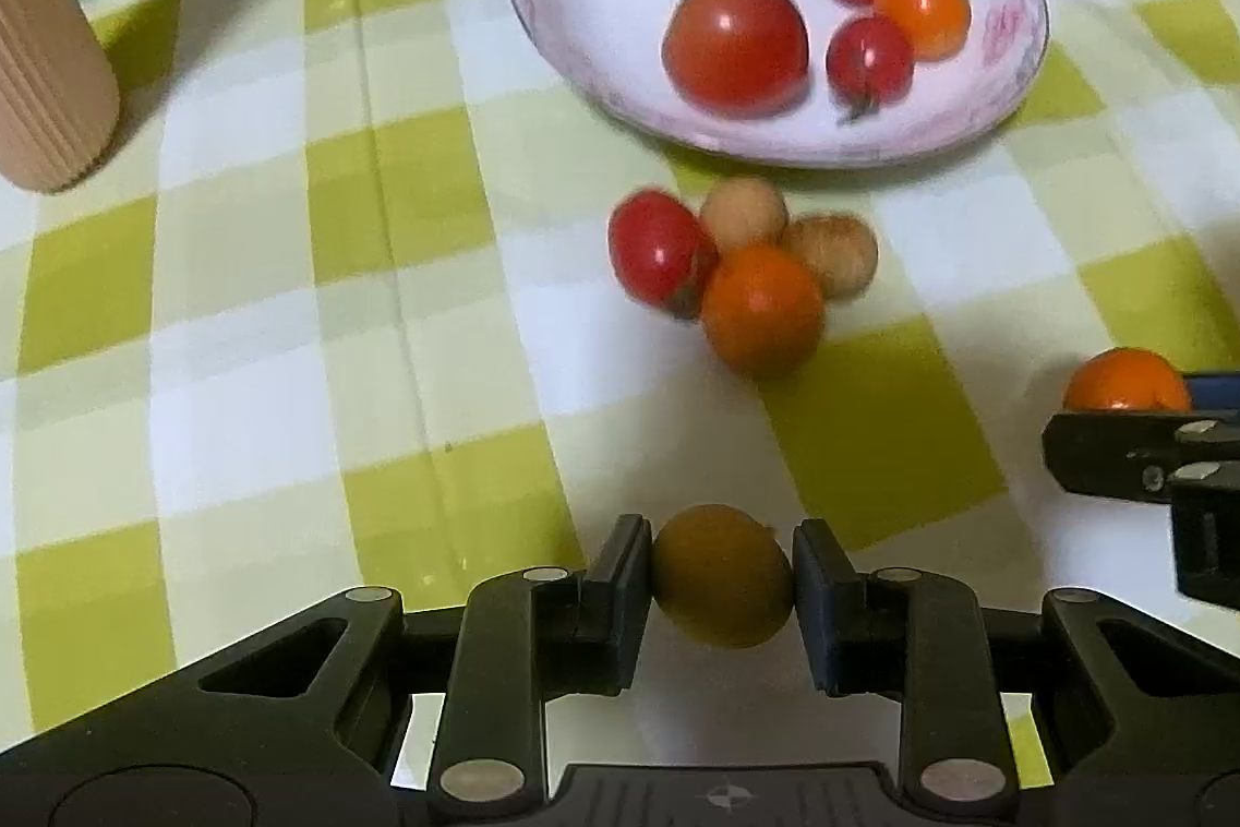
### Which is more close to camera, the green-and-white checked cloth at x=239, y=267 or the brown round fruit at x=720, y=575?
The brown round fruit is the nearer one.

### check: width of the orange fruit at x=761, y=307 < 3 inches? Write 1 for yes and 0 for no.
1

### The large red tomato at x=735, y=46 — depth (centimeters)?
22.2 centimeters, roughly.

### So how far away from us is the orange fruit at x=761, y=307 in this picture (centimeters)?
Maybe 20.0 centimeters.

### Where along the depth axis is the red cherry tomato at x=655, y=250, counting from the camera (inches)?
That's 8.3 inches.

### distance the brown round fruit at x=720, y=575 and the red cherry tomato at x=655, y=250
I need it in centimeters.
I'd say 9.9 centimeters.

